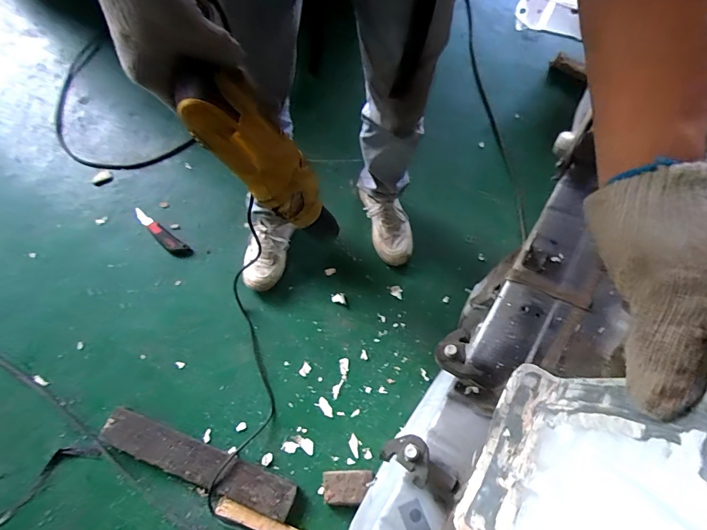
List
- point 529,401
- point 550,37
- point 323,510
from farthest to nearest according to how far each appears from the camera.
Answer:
point 550,37 > point 323,510 > point 529,401

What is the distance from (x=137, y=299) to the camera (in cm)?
107.9

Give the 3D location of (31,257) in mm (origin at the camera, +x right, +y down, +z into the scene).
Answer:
(-948, -22, 1151)

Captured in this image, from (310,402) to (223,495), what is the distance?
0.269 metres

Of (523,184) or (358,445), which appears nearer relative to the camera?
(358,445)

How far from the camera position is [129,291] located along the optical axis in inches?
42.42

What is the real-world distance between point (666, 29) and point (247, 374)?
0.974 meters

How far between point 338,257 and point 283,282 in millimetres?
163

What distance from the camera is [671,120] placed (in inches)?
8.23

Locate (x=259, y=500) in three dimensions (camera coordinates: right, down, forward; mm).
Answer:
(-206, 518, 861)

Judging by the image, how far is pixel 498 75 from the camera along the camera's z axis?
4.299 feet

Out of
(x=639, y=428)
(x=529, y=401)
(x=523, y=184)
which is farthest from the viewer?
(x=523, y=184)

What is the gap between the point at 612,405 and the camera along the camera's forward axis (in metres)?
0.219

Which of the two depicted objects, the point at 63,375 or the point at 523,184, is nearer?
the point at 63,375

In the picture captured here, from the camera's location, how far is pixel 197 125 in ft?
1.044

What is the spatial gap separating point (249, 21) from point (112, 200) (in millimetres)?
883

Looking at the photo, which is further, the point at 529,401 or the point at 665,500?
the point at 529,401

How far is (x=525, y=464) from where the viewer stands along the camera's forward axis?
0.251 m

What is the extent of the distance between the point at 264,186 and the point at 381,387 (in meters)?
0.716

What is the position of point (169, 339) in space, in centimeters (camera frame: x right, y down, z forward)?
(-48.7, 19.7, 103.4)

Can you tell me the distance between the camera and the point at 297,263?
106.5 centimetres

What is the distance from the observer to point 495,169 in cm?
119.9

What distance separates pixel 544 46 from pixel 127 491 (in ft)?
5.796
